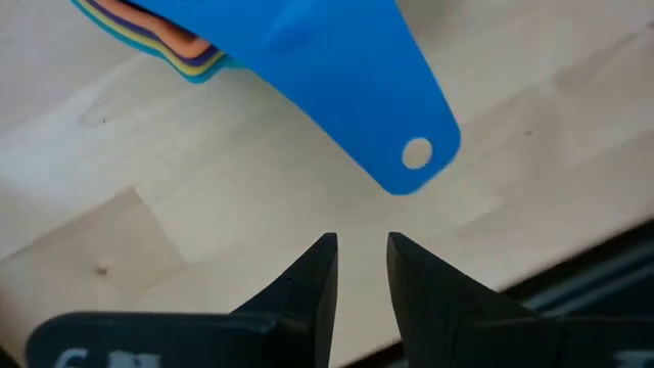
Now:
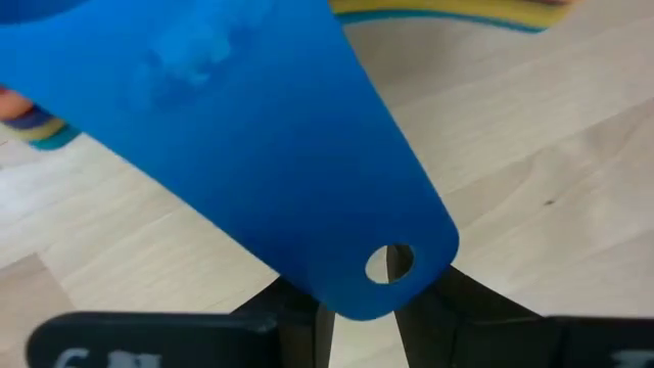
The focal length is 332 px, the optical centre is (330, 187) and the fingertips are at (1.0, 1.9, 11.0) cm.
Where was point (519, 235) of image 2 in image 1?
[505, 160]
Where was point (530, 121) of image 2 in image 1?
[513, 68]
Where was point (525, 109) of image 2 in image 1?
[509, 59]
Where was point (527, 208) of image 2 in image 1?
[512, 137]
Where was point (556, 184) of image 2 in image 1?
[533, 119]
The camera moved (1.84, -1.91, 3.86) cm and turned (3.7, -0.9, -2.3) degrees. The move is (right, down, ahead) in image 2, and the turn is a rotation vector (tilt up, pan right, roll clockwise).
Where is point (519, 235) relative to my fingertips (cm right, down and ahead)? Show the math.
Same point in image 1: (505, 160)
Lens distortion: small
Corrected for the turn = (505, 160) rotated by (-3.7, 0.9, 2.3) degrees = (512, 189)
Shift in y = 189 - 235 = -46 px
Pixels from centre = 189 - 187 = 2 px
Depth = (focal length * move down - pixels from centre * move ahead) / shift = (332 * (-1.91) - 2 * 3.86) / (-46) = (-634.12 - 7.72) / (-46) = -641.84 / (-46) = 14.0 cm
Right of the camera = (x - centre x) * depth / focal length = (519 - 330) * 14.0 / 332 = 8.0 cm
Down from the camera = (y - centre y) * depth / focal length = (235 - 187) * 14.0 / 332 = 2.0 cm
Offset = (right, down, depth) - fingertips = (8.0, 2.0, 14.0) - (1.0, 1.9, 11.0) = (7.0, 0.1, 3.0) cm
Between the fingers? no
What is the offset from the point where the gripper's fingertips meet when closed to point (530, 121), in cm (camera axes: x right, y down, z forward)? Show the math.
Same point in image 1: (513, 68)
Lens distortion: small
Corrected for the turn = (513, 68) rotated by (-3.7, 0.9, 2.3) degrees = (520, 98)
Shift in y = 98 - 121 = -23 px
Pixels from centre = 98 - 187 = -89 px
Depth = (focal length * move down - pixels from centre * move ahead) / shift = (332 * (-1.91) - (-89) * 3.86) / (-23) = (-634.12 - (-343.54)) / (-23) = -290.58 / (-23) = 12.6 cm
Right of the camera = (x - centre x) * depth / focal length = (530 - 330) * 12.6 / 332 = 7.6 cm
Down from the camera = (y - centre y) * depth / focal length = (121 - 187) * 12.6 / 332 = -2.5 cm
Offset = (right, down, depth) - fingertips = (7.6, -2.5, 12.6) - (1.0, 1.9, 11.0) = (6.6, -4.4, 1.6) cm
Between the fingers? no
